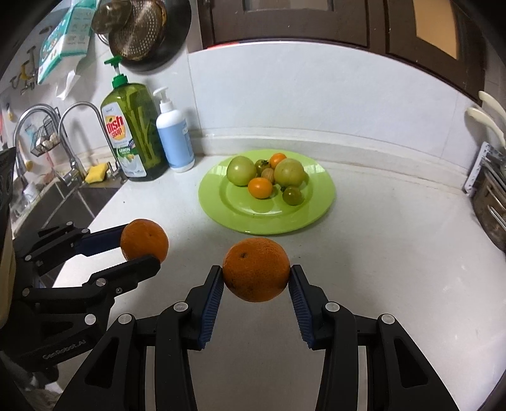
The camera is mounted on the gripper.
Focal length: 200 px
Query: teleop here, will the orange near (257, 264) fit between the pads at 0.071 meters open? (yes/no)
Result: Yes
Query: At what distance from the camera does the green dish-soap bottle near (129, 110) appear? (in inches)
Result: It's 10.6 inches away.
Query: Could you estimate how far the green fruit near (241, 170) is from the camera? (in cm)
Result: Its depth is about 30.7 centimeters.
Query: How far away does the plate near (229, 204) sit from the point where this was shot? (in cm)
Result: Depth: 30.1 centimeters.
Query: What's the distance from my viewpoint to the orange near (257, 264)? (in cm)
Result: Roughly 10.5 centimeters from the viewpoint.
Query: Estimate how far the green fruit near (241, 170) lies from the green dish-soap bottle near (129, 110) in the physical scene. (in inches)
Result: My estimate is 9.9 inches.
